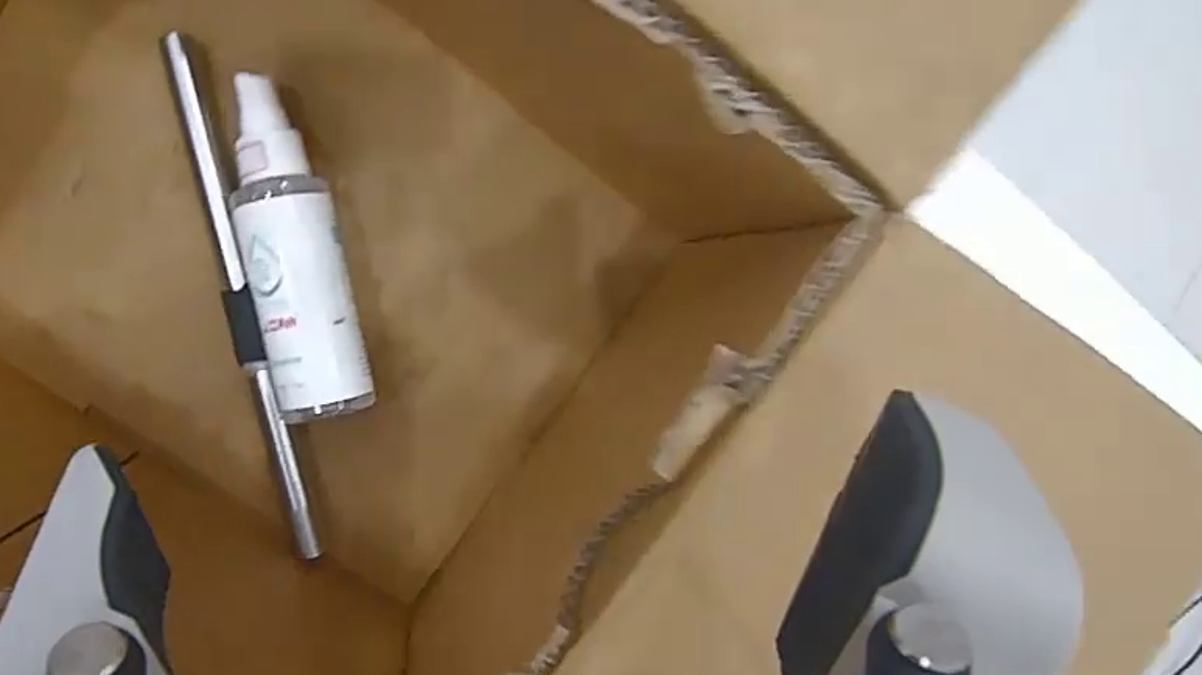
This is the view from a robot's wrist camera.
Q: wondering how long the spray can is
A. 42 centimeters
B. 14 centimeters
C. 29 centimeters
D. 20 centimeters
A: B
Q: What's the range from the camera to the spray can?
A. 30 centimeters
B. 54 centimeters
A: A
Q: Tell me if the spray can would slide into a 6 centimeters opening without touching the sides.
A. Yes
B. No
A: A
